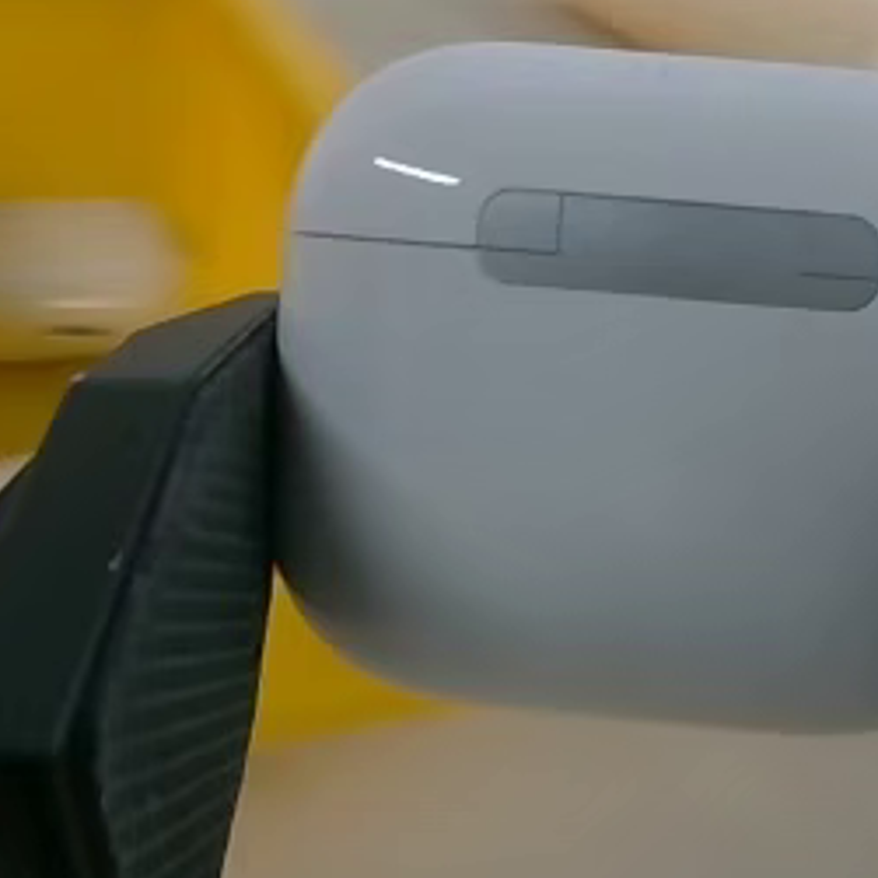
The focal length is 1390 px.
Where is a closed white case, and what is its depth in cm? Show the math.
Pixel: (662, 432)
Edge pixels: (635, 715), (689, 56)
Size in pixels = √((689 − 635)² + (715 − 56)²) = 661 px
Physical size ≈ 4.4 cm
Distance = focal length × physical size / size in pixels = 1390 × 4.4 / 661 = 9.3 cm
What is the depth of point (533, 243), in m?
0.088
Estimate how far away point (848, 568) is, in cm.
8.7
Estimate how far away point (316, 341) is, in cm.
9.0
